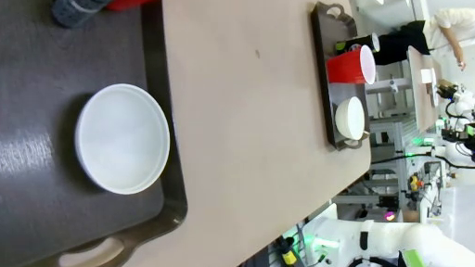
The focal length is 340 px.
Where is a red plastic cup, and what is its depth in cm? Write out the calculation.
Position in the image: (353, 68)
Opposite edges: (351, 51), (351, 82)
Size in the image = 82 - 51 = 31 px
Real size: about 7.9 cm
Depth = focal length * real size / size in the image = 340 * 7.9 / 31 = 86.6 cm
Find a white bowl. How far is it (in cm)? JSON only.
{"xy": [121, 129], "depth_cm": 36.1}
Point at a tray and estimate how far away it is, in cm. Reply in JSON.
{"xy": [54, 214], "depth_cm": 29.0}
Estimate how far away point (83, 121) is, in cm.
31.2
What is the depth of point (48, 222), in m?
0.283
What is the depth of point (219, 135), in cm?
53.3
